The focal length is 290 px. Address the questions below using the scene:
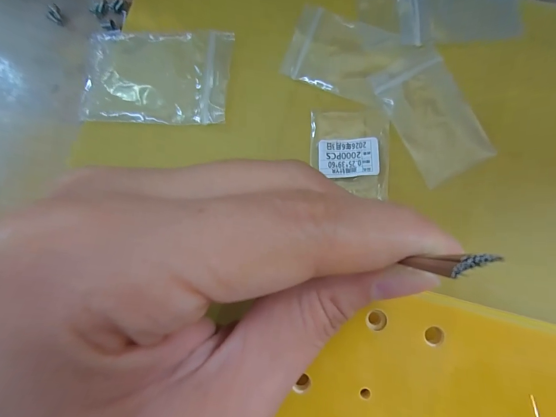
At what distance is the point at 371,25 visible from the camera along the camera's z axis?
0.155 meters

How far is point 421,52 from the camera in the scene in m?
0.148

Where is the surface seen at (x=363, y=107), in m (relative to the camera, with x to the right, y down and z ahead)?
(0.045, -0.052, 0.149)

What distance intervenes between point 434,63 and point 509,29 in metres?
0.047

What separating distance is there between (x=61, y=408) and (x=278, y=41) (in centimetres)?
17.5

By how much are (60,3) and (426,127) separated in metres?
0.231

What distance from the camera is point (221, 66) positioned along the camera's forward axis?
0.157 metres

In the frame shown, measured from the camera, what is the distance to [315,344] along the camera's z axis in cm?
6.5

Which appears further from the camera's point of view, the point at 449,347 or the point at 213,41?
the point at 213,41

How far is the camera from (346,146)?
149 millimetres

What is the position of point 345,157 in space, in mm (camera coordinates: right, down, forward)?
(35, -26, 148)

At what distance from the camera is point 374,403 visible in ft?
0.275

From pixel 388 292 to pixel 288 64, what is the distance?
0.134 metres

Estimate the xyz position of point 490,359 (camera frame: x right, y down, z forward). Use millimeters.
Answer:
(62, 45, 84)

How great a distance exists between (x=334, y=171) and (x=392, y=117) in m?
0.040

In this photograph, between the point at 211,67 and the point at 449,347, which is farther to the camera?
the point at 211,67

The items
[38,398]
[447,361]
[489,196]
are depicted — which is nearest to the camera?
[38,398]

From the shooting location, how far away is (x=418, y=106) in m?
0.146

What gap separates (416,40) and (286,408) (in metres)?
0.174

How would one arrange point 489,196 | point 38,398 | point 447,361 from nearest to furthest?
point 38,398 → point 447,361 → point 489,196

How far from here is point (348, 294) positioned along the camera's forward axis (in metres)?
0.065

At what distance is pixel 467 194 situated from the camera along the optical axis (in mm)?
144

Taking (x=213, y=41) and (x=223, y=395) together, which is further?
(x=213, y=41)
